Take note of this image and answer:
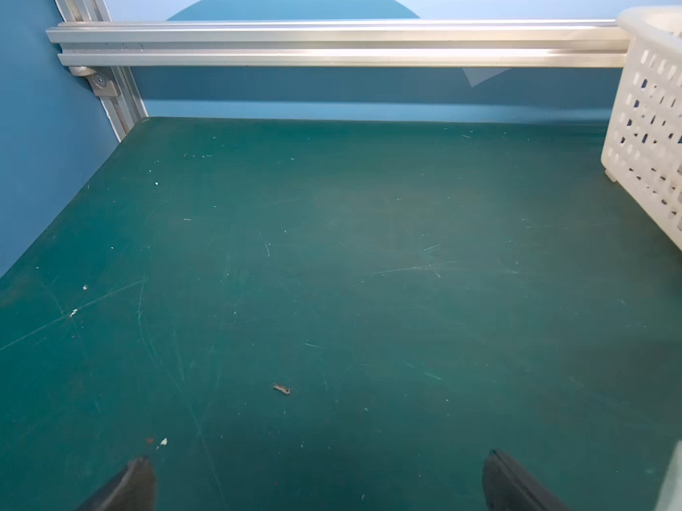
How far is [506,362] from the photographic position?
190 mm

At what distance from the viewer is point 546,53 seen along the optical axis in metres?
0.32

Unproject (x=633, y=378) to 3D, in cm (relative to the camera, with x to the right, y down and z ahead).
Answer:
(15.6, 6.2, 18.6)

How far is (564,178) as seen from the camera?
30.4cm

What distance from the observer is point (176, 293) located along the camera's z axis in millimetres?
216

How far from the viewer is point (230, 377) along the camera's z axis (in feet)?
0.59

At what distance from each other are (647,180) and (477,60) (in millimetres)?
172

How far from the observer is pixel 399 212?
27.3 centimetres

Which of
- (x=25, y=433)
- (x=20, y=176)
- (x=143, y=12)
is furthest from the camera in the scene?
(x=143, y=12)

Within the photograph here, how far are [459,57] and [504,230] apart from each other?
17.9cm

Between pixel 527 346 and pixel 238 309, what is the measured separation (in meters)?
0.17

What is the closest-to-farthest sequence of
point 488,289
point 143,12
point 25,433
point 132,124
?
point 25,433 < point 488,289 < point 143,12 < point 132,124

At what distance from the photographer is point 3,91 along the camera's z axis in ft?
0.88

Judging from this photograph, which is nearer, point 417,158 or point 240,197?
point 240,197

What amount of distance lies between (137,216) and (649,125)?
0.41m

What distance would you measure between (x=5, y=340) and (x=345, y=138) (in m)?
0.31

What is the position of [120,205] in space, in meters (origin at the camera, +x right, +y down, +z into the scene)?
(-0.193, -0.040, 0.274)

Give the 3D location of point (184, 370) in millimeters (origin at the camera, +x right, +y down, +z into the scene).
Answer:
(-89, 62, 181)

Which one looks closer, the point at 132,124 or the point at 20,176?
the point at 20,176

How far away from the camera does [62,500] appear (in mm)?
137

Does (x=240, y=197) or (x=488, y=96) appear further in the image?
(x=488, y=96)

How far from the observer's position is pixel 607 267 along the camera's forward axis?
23.7 centimetres

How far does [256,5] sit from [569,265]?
370 millimetres
